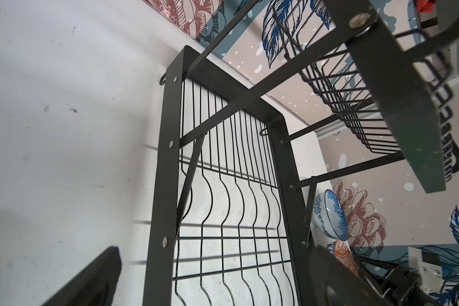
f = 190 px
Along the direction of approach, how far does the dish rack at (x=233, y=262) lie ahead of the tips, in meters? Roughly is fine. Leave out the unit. 0.12
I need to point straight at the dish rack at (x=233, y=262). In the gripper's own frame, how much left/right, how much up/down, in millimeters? 31 right; 188 down
